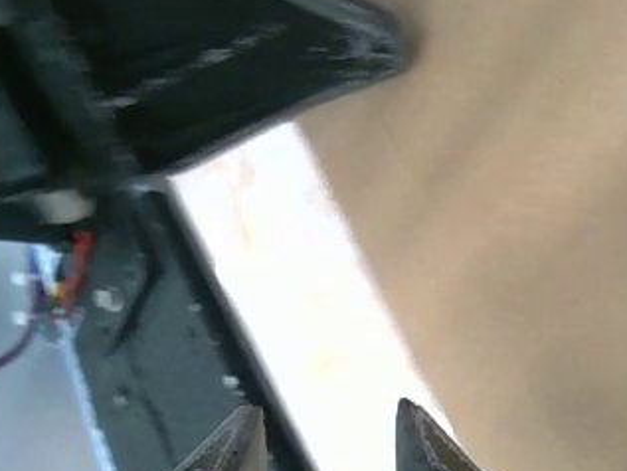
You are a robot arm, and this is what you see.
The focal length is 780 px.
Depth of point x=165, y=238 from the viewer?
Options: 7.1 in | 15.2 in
15.2 in
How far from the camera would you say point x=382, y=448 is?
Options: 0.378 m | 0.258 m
0.258 m
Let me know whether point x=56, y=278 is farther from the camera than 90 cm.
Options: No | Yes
No
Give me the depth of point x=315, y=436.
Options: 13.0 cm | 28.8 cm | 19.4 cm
28.8 cm
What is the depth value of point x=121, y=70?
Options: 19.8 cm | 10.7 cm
19.8 cm
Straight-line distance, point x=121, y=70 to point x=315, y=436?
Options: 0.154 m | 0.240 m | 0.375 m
0.154 m
